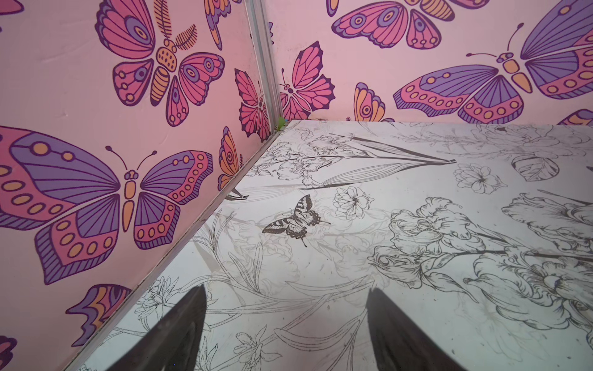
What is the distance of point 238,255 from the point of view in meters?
0.27

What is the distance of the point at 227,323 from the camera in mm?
208

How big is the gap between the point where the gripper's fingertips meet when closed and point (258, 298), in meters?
0.14

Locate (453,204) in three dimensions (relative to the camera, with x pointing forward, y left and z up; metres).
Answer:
(0.266, -0.217, -0.027)

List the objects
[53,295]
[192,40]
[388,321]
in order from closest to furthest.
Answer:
[388,321] → [53,295] → [192,40]

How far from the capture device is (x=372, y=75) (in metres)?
0.46

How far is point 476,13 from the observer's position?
34.6cm

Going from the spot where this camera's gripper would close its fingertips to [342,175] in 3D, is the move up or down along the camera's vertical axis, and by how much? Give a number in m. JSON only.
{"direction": "up", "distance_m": 0.060}

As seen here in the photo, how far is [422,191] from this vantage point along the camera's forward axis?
0.29 meters

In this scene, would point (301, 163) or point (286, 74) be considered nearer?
point (301, 163)

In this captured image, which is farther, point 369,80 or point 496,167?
point 369,80

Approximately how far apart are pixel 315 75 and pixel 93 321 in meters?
0.57

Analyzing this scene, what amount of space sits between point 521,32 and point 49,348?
0.77 meters

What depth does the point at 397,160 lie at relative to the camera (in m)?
0.35

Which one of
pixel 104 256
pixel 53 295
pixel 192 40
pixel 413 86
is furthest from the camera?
pixel 413 86

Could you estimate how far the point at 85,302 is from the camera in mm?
258

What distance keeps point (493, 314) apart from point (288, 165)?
0.31 m

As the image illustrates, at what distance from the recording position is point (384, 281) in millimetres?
211

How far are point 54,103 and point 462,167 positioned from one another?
1.703 feet

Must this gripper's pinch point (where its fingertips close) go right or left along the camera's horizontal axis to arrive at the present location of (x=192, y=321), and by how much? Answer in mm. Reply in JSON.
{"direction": "left", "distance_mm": 36}

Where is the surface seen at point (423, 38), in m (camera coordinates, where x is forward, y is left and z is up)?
(0.390, -0.261, 0.251)

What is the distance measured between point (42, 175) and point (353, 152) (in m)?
0.42

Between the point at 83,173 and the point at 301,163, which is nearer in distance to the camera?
the point at 83,173

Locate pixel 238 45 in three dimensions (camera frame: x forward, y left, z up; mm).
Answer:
(447, 99, 272)

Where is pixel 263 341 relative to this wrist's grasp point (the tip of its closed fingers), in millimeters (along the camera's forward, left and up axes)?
(96, 18, -86)

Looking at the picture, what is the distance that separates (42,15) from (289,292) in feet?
1.16

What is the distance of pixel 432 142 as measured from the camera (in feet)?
1.23
